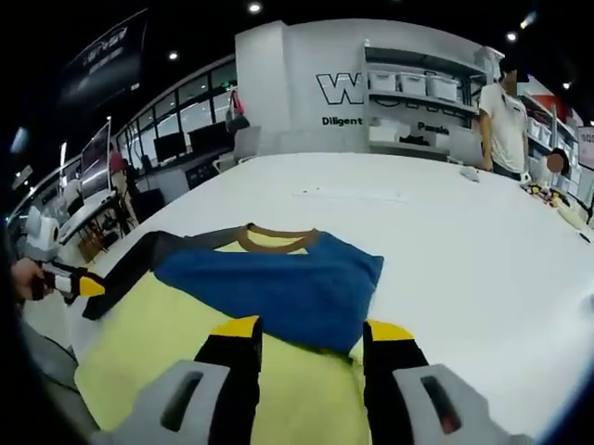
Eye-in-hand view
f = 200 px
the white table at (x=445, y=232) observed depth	289 millimetres
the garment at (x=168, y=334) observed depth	158 millimetres
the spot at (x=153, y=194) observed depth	1802 millimetres
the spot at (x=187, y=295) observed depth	211 millimetres
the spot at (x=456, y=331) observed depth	140 millimetres
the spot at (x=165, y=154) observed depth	1983 millimetres
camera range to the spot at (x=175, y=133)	2061 millimetres
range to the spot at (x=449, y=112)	1731 millimetres
